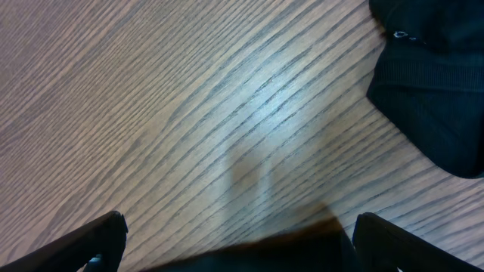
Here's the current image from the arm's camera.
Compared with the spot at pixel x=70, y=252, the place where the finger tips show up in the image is higher.
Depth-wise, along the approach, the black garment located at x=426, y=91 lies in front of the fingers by 7 centimeters.
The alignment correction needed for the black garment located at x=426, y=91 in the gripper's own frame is 11 centimeters to the right and 3 centimeters up.
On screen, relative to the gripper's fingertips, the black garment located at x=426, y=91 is higher.
